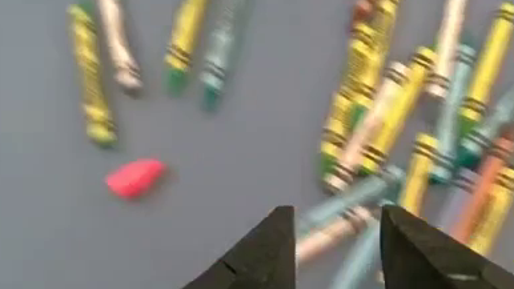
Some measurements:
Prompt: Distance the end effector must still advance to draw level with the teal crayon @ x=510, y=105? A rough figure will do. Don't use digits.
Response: One hundred twenty-five millimetres

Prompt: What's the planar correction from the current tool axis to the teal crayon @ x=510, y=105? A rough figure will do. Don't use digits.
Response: Right by ninety-nine millimetres; up by zero millimetres

